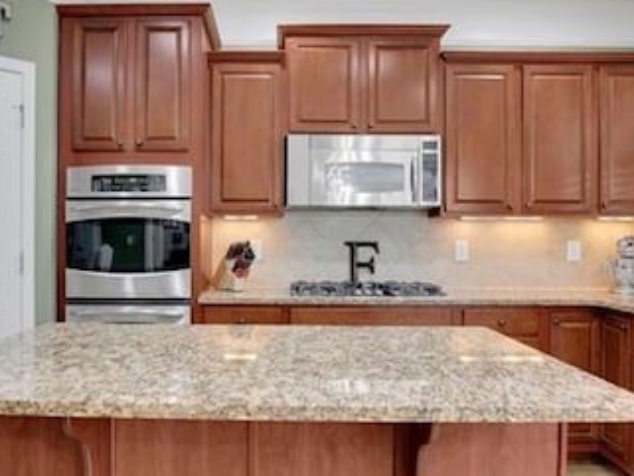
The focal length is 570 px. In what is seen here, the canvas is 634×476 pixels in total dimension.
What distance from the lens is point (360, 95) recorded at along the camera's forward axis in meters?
3.53

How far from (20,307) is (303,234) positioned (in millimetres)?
1794

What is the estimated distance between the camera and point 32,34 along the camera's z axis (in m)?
2.95

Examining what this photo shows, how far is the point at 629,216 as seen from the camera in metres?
3.78

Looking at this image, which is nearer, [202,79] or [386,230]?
[202,79]

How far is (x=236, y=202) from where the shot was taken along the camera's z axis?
3.48 metres

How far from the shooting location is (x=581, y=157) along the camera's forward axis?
12.2ft

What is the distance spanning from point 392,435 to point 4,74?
2681mm

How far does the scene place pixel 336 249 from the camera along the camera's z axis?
390 centimetres

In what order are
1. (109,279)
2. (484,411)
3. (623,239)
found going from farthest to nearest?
(623,239), (109,279), (484,411)

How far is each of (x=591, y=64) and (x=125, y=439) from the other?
356cm

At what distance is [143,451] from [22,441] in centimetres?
30

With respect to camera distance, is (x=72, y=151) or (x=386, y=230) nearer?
(x=72, y=151)

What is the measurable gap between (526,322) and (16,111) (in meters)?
3.06

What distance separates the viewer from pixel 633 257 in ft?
12.5

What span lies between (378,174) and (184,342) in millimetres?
2109

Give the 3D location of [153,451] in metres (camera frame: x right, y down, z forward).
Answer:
(-0.40, 0.52, 1.39)

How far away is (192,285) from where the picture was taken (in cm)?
315

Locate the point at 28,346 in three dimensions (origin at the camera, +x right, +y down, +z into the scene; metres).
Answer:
(-0.84, 0.31, 1.60)

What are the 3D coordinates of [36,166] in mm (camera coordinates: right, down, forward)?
(-1535, -389, 2989)

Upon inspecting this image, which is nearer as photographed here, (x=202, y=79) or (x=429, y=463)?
(x=429, y=463)

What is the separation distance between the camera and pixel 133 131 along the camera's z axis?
3146 millimetres

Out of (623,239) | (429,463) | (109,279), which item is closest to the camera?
(429,463)
